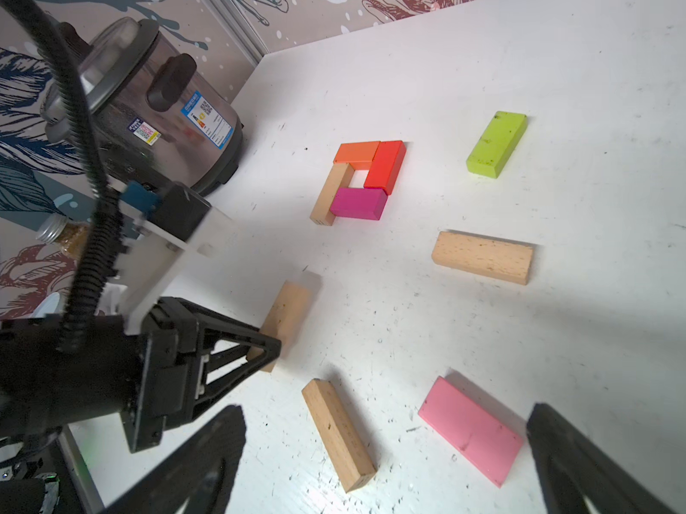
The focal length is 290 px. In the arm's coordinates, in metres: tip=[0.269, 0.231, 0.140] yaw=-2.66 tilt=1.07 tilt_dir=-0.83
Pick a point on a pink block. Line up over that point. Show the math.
Pink block: at (481, 438)
Going straight down, the gripper lands at: (463, 432)
Offset right in the picture ≈ 0.010 m
Offset up in the picture ≈ -0.003 m
Picture right, in the arm's axes = (cos(yaw), sin(yaw)) = (cos(-2.66), sin(-2.66)) = (-0.886, -0.463)
Picture up, in the arm's axes = (-sin(yaw), cos(yaw)) = (0.463, -0.886)
Move = offset right × picture right + offset up × picture up = 0.010 × (-0.886, -0.463) + (-0.003) × (0.463, -0.886) = (-0.010, -0.002) m
Goal = tip + move = (0.269, 0.231) + (-0.010, -0.002) = (0.259, 0.229) m
Length of the move = √((-0.010)² + (-0.002)²) = 0.010 m
Lined up before the move (within 0.02 m)? 0.010 < 0.02, so yes
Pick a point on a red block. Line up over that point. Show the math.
Red block: at (381, 177)
Going straight down, the gripper lands at: (463, 432)
Offset right in the picture ≈ -0.057 m
Offset up in the picture ≈ 0.223 m
Picture right, in the arm's axes = (cos(yaw), sin(yaw)) = (cos(-2.66), sin(-2.66)) = (-0.886, -0.463)
Picture up, in the arm's axes = (-sin(yaw), cos(yaw)) = (0.463, -0.886)
Move = offset right × picture right + offset up × picture up = -0.057 × (-0.886, -0.463) + 0.223 × (0.463, -0.886) = (0.154, -0.171) m
Goal = tip + move = (0.269, 0.231) + (0.154, -0.171) = (0.423, 0.060) m
Length of the move = √(0.154² + (-0.171)²) = 0.230 m
Lined up before the move (within 0.02 m)? 0.230 ≥ 0.02, so no
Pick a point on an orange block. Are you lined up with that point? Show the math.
Orange block: at (356, 154)
Going straight down, the gripper lands at: (463, 432)
Offset right in the picture ≈ -0.091 m
Offset up in the picture ≈ 0.270 m
Picture right, in the arm's axes = (cos(yaw), sin(yaw)) = (cos(-2.66), sin(-2.66)) = (-0.886, -0.463)
Picture up, in the arm's axes = (-sin(yaw), cos(yaw)) = (0.463, -0.886)
Move = offset right × picture right + offset up × picture up = -0.091 × (-0.886, -0.463) + 0.270 × (0.463, -0.886) = (0.206, -0.197) m
Goal = tip + move = (0.269, 0.231) + (0.206, -0.197) = (0.475, 0.034) m
Length of the move = √(0.206² + (-0.197)²) = 0.285 m
Lined up (within 0.02 m)? 0.285 ≥ 0.02, so no
